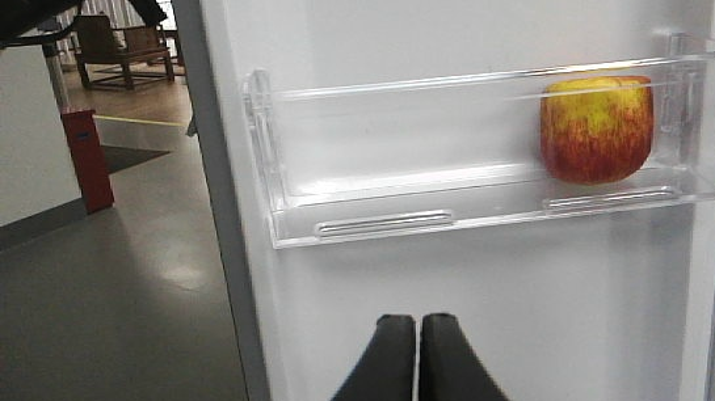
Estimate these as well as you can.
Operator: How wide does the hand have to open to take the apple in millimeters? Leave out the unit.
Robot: 63
